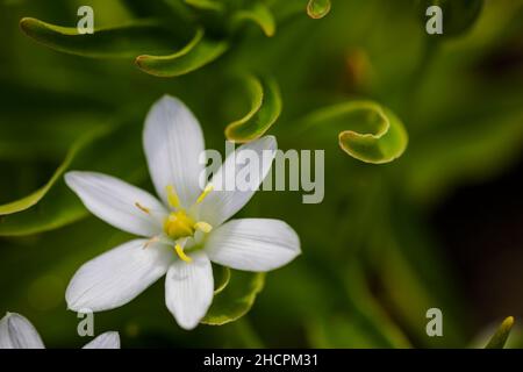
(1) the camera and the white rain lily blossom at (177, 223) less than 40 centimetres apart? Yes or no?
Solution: Yes
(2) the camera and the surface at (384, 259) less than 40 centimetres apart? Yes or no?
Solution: Yes
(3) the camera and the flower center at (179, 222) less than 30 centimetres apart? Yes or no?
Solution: Yes
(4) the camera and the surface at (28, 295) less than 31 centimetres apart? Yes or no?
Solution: Yes
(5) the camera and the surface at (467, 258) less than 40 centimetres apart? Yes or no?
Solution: Yes
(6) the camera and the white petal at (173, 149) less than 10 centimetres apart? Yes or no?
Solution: No
